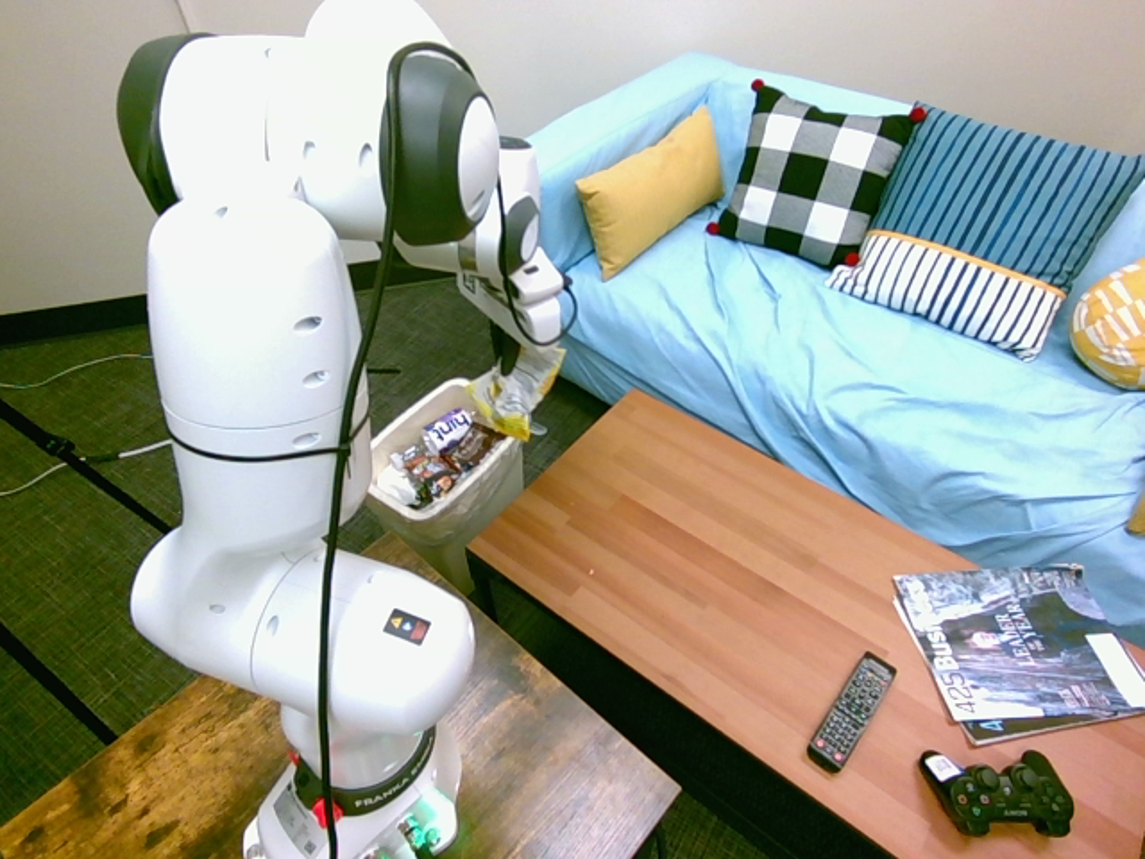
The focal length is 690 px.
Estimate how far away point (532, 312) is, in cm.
88.8
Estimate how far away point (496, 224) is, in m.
0.762
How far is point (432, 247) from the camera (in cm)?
78.0
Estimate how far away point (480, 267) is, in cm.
79.1
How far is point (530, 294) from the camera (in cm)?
87.3
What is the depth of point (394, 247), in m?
0.784
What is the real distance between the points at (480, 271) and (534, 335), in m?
0.136
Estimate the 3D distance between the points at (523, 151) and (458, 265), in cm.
15.4
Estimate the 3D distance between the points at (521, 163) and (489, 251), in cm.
11.9
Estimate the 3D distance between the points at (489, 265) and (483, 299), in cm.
20.1
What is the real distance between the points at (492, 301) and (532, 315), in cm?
10.3
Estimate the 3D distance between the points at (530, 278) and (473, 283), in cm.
14.0
